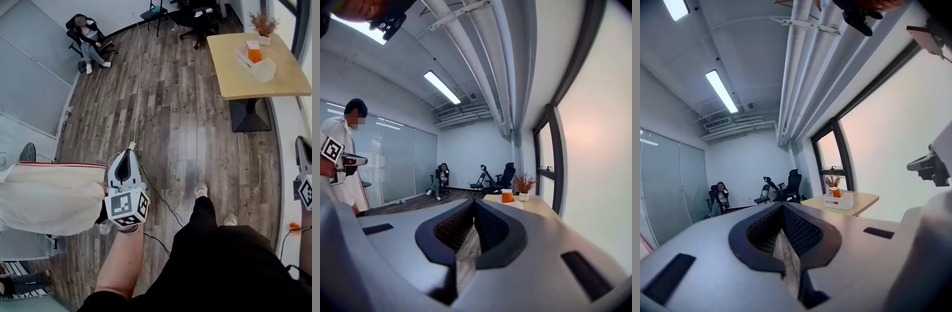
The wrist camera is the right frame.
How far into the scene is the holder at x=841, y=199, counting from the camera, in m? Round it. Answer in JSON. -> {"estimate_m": 0.7}
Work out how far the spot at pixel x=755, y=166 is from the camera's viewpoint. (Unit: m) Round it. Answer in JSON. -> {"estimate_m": 3.0}
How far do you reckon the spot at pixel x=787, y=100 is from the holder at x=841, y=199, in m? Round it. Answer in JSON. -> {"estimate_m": 1.2}
